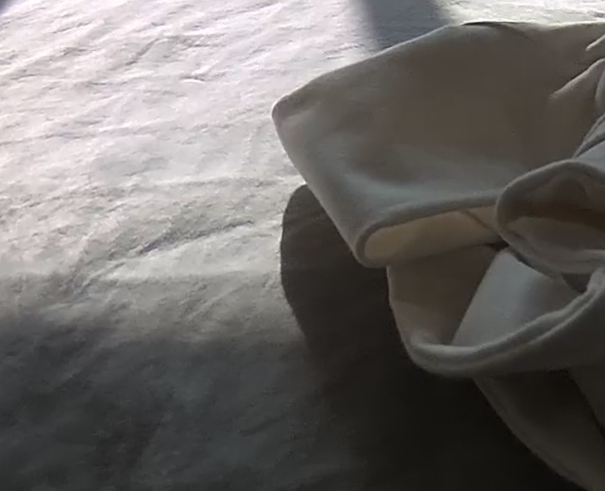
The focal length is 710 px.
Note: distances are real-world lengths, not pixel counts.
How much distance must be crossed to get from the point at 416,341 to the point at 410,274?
0.030 m

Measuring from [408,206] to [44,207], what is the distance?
0.186 meters

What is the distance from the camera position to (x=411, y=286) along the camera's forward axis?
22.8 centimetres

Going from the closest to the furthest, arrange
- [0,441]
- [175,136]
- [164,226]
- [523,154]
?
[0,441], [523,154], [164,226], [175,136]

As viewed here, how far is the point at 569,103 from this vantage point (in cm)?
26.6

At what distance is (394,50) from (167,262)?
0.127 metres

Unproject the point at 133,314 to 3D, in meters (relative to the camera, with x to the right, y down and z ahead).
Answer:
(-0.066, 0.026, 0.268)

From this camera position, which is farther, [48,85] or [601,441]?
[48,85]

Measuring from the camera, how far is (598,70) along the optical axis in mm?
263

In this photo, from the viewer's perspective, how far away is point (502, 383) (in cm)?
21.7

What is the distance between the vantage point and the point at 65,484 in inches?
8.35

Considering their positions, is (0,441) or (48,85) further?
(48,85)

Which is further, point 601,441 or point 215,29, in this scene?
point 215,29

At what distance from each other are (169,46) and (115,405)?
0.935 ft

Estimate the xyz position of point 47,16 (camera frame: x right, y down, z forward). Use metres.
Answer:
(-0.201, -0.190, 0.523)

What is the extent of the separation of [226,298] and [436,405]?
0.300ft

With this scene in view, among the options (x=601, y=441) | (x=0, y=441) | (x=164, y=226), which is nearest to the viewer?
(x=601, y=441)

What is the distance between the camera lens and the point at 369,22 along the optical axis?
18.05 inches

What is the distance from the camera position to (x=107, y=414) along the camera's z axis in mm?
232

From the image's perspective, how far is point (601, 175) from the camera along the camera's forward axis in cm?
18.5

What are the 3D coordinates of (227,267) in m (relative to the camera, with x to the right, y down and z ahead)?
(-0.030, 0.009, 0.285)

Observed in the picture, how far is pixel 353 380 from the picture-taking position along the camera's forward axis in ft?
0.779

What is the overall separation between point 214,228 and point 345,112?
0.078 metres
